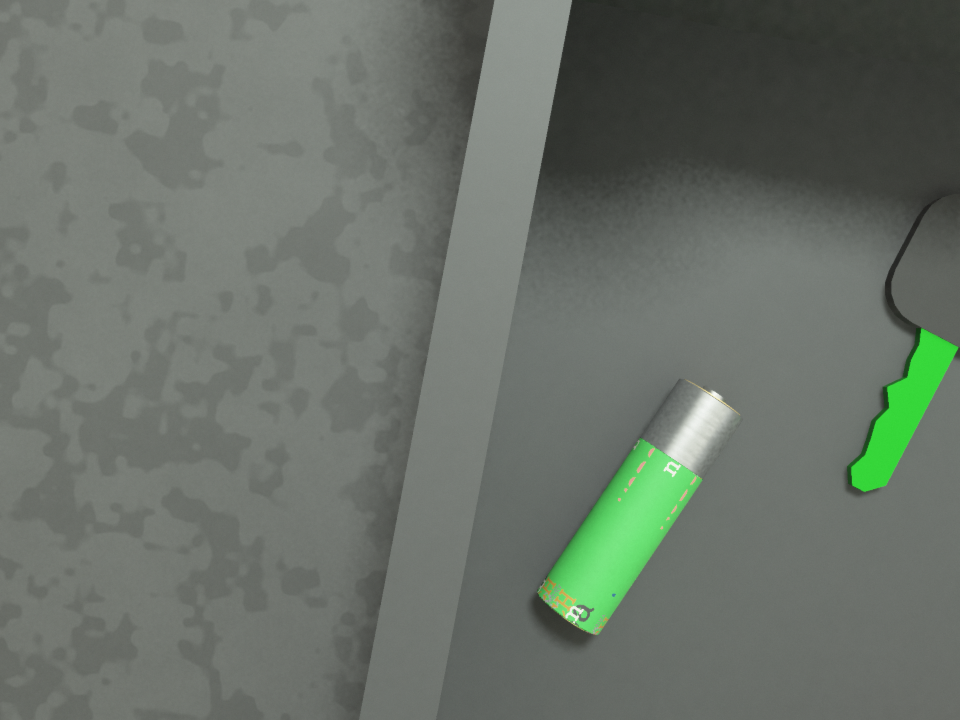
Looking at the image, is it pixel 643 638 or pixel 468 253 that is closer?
pixel 468 253

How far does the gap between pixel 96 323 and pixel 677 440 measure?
117 mm

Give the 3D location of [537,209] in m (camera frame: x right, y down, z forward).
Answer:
(0.011, -0.030, 0.221)

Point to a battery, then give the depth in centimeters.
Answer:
[639, 505], 20.7 centimeters

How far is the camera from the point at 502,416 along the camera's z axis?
0.221m

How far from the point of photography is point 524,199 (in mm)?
149

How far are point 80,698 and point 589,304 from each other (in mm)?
129

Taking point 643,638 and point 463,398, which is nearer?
point 463,398

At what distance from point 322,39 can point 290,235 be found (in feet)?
0.130

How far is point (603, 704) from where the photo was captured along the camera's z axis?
0.222 meters

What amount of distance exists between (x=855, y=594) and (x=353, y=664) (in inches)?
3.98

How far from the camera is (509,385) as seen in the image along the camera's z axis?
221 mm

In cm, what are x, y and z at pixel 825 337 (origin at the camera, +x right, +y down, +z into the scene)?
(6.8, -0.4, 22.1)

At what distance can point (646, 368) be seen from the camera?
0.725 feet

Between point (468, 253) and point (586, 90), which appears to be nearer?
point (468, 253)

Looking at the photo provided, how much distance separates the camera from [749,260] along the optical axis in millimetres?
221

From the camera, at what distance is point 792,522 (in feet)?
0.726

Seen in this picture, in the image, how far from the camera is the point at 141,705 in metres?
0.225
